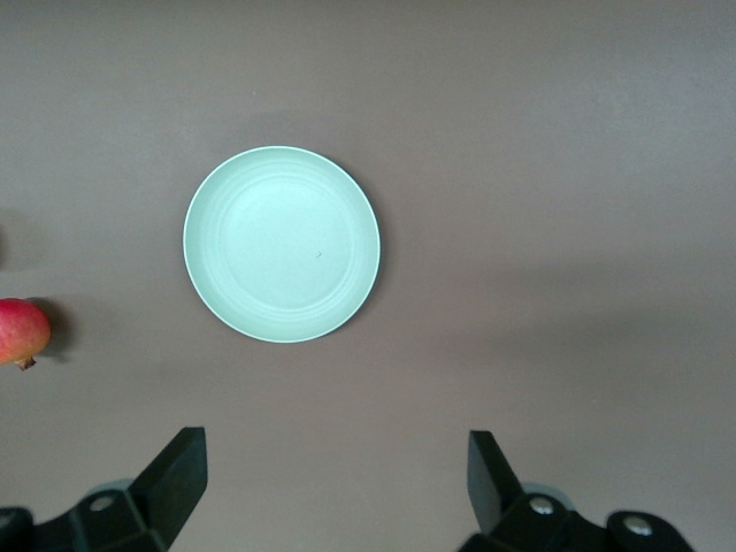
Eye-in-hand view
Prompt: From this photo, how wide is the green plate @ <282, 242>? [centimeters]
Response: About 22 centimeters, judging by the image.

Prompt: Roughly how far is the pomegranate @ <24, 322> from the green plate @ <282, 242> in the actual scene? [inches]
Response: About 12 inches apart.

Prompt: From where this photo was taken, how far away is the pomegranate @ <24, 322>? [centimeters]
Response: Roughly 51 centimeters.

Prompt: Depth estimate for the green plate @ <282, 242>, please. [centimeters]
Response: 53 centimeters.

